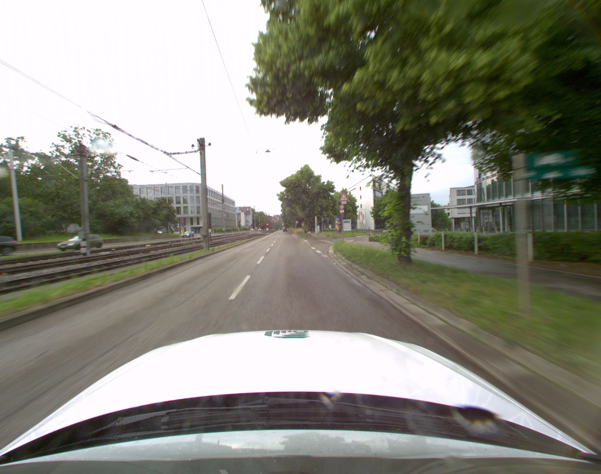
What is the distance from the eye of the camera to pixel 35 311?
4.67 meters

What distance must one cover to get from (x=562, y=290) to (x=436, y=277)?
7.70ft

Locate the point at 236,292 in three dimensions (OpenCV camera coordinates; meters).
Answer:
(-1.61, 1.35, 6.63)

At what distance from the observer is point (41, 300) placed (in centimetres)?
528

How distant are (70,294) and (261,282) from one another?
456 centimetres

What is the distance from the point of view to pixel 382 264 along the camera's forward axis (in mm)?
8939

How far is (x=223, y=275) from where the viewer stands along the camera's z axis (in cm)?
918

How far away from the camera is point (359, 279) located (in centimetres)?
809

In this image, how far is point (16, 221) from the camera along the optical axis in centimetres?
2815

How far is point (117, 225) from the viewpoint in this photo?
1621 inches

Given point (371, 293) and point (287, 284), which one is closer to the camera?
point (371, 293)

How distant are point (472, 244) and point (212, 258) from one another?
42.3 feet

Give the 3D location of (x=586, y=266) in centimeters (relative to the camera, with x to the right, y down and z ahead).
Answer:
(831, 84, 849)

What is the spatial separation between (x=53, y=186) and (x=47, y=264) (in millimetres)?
34787

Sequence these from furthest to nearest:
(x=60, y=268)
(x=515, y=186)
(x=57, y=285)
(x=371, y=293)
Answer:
1. (x=60, y=268)
2. (x=57, y=285)
3. (x=371, y=293)
4. (x=515, y=186)

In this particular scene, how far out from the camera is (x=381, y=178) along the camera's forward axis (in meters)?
8.88

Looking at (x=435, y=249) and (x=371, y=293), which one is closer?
(x=371, y=293)

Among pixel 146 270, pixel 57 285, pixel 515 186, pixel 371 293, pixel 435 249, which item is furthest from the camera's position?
pixel 435 249

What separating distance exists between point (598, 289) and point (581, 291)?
1.05m

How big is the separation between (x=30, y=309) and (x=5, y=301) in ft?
3.71

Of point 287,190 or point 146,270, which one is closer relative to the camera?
point 146,270

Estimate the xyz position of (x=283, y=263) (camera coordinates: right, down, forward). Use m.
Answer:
(-0.80, 1.16, 11.82)

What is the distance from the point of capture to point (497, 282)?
633 cm
